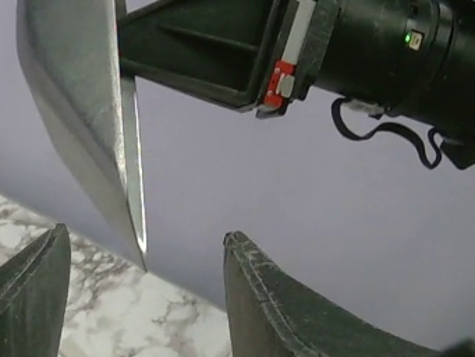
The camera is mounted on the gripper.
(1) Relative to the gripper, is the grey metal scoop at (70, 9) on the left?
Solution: Yes.
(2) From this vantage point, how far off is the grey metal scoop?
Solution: 18.7 centimetres.
